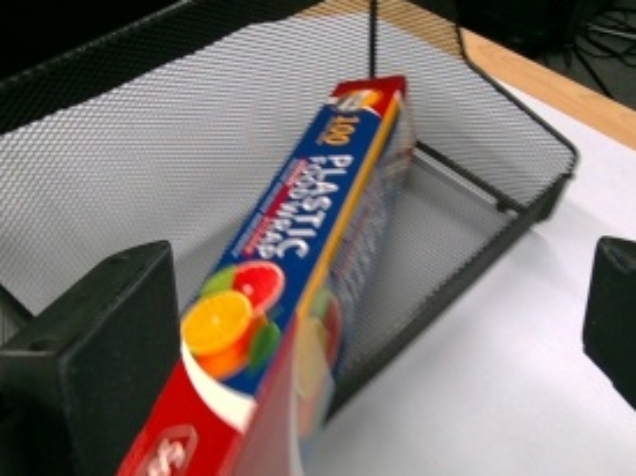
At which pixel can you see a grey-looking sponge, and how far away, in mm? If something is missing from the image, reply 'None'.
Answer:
None
